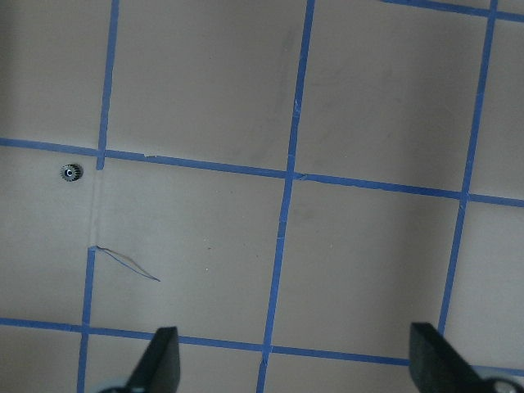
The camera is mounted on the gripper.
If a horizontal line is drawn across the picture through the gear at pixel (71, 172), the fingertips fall below it.
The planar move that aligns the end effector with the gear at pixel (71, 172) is 10.3 inches to the left and 2.0 inches up.
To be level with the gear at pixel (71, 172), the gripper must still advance 13.3 inches.
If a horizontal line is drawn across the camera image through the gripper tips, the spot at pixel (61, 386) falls below it.
